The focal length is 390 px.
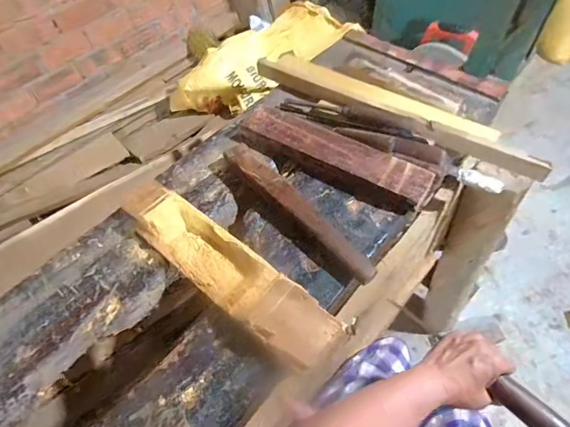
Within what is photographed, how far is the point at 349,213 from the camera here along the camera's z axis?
2.119 ft

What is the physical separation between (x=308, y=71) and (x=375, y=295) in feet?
1.562

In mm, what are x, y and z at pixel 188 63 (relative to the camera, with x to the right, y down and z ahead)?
(-398, -615, 1599)

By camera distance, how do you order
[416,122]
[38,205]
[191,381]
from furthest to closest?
[38,205] → [416,122] → [191,381]

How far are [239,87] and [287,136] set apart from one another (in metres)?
0.716

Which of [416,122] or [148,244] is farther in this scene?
[416,122]

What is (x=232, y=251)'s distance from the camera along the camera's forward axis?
1.921 ft

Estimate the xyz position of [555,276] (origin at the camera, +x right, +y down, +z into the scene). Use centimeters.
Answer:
(89.6, 20.9, 129.3)

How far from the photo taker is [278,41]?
1507 mm

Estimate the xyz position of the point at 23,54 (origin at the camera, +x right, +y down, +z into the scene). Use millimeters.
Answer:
(-857, -521, 1277)

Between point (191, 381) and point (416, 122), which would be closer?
point (191, 381)

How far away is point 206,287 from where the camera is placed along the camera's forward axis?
1.866 feet

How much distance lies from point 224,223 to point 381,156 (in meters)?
0.291

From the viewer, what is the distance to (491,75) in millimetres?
1806

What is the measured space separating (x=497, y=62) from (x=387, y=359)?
1.693m

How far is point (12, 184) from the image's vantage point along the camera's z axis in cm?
122.5

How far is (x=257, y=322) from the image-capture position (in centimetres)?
49.4

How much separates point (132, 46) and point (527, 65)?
6.105 ft

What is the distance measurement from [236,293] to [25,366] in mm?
301

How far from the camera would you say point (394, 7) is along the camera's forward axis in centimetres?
175.9

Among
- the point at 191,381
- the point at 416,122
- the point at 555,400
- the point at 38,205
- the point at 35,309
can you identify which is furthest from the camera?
the point at 38,205

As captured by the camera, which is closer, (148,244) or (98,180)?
(148,244)

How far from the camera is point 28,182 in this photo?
1.248m
